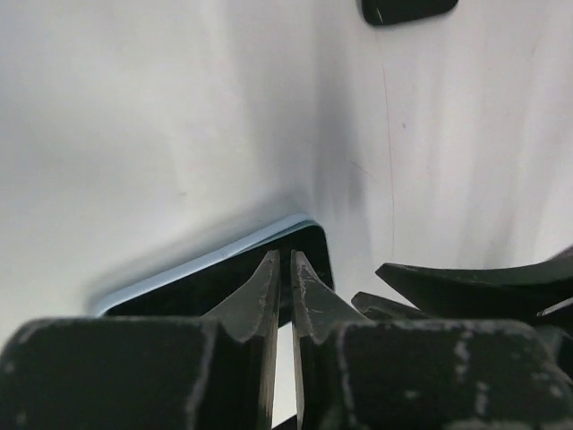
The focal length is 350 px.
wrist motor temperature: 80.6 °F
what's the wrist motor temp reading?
The wrist motor temperature reads 80.6 °F.
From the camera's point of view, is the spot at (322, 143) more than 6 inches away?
Yep
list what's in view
A pale scuffed surface, a black rounded-corner object with a light edge, part of another black object at the top, a dark curved shape at the right, and dark gripper fingers at the bottom.
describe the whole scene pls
The camera looks down at a pale, slightly scuffed surface with soft shadows across it. A dark gripper comes in from the bottom edge, in front of a black object with rounded corners and a light rim. Part of another black object shows at the top, and a dark curved shape comes in from the right.
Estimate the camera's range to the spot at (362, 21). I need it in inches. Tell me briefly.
8 inches from the camera.
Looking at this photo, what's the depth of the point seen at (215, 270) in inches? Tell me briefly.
Approximately 8 inches.
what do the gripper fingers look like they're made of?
Dark plastic or rubber, by the look of it.
